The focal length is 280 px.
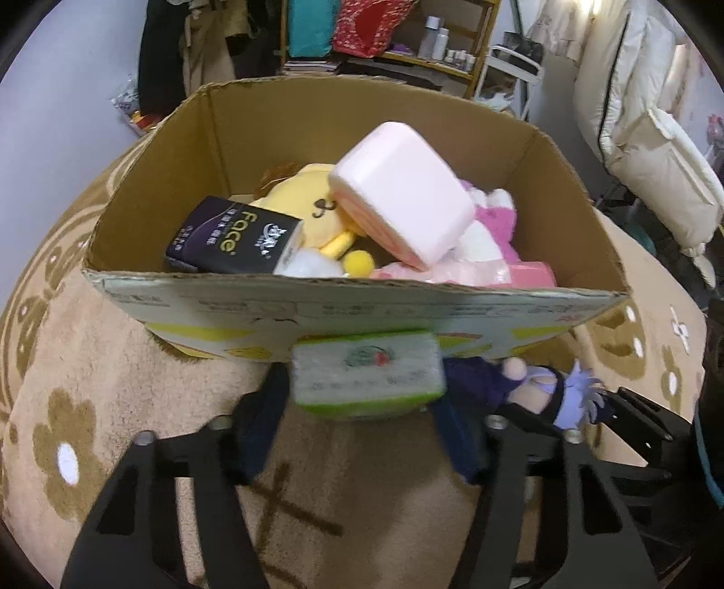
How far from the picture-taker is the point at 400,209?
13.5 cm

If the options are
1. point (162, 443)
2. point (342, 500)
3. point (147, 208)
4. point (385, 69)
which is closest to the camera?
point (162, 443)

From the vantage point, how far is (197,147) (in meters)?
0.136

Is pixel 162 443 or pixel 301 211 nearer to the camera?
pixel 162 443

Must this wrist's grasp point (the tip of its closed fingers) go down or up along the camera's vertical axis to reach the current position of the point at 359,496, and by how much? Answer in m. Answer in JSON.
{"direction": "down", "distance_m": 0.082}

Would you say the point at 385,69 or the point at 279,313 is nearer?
the point at 279,313

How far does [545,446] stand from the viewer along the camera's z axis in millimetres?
63

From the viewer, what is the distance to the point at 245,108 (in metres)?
0.142

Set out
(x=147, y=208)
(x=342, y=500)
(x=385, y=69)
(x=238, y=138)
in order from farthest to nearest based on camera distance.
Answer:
1. (x=385, y=69)
2. (x=238, y=138)
3. (x=342, y=500)
4. (x=147, y=208)

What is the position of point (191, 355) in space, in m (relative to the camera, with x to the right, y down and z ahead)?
(-0.107, 0.038, 0.153)

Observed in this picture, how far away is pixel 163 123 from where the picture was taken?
94 millimetres

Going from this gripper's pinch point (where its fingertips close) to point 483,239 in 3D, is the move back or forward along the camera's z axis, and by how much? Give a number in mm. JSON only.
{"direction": "forward", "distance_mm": 42}

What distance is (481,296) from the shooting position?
3.04 inches

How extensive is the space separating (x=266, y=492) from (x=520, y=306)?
161mm

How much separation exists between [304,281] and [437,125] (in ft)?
0.535

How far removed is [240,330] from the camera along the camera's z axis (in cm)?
10.1

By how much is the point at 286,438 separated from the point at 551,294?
15.1 cm

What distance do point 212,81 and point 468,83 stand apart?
3.012 ft

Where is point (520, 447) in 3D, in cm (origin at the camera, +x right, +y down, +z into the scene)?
(4.7, 4.4, 6.2)

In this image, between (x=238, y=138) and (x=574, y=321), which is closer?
(x=574, y=321)

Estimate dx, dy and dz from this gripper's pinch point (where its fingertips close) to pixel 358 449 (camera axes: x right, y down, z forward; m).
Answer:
(0.000, 0.055, 0.016)

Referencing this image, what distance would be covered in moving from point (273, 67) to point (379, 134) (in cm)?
107.0

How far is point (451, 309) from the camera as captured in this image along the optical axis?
0.086 meters

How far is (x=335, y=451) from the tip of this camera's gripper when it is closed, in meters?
0.059

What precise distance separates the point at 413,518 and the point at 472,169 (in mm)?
251

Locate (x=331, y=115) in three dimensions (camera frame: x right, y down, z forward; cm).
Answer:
(-1.8, -11.8, 15.5)

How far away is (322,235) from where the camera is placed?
0.553 ft
